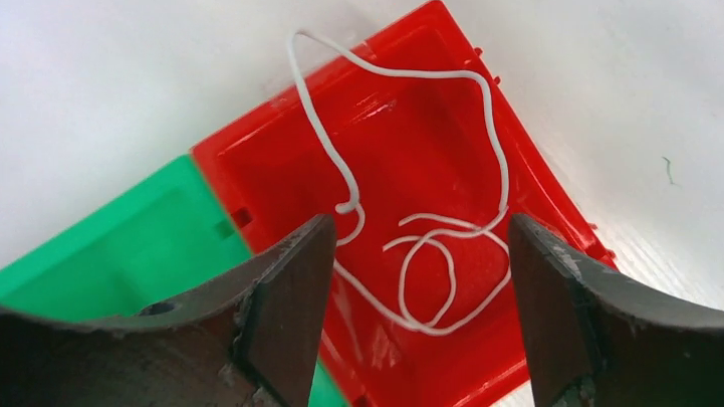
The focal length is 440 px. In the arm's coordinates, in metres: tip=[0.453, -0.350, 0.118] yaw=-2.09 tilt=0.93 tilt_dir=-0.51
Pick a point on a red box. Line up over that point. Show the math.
Red box: pixel (403, 123)
Going straight down, the gripper lands at: (424, 208)
Gap right in the image: about -0.011 m
Gap up in the image: about 0.048 m
Image right, in the arm's axes = (cos(yaw), sin(yaw)) = (cos(-2.09), sin(-2.09)) = (-0.496, -0.868)
Image up, in the arm's axes = (-sin(yaw), cos(yaw)) = (0.868, -0.496)
Move = gap right * image right + gap up * image up = -0.011 * (-0.496, -0.868) + 0.048 * (0.868, -0.496) = (0.047, -0.014) m
Target = tip + move = (0.453, -0.350) + (0.047, -0.014) = (0.500, -0.364) m
Distance to move = sqrt(0.047^2 + (-0.014)^2) = 0.049 m
Lined up to begin with (within 0.02 m)? 0.049 >= 0.02, so no
